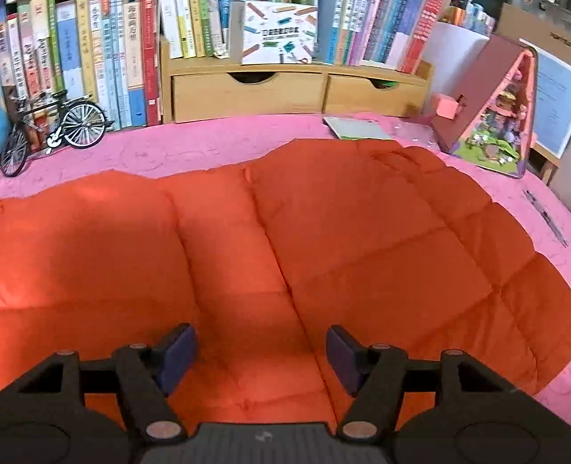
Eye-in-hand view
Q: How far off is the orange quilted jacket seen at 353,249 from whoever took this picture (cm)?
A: ~19.9 centimetres
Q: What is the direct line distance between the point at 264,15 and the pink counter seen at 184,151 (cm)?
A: ~21.9 centimetres
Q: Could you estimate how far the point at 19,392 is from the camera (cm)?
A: ~5.3 centimetres
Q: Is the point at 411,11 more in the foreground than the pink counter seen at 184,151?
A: No
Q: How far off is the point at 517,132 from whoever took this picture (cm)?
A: ~46.3 centimetres
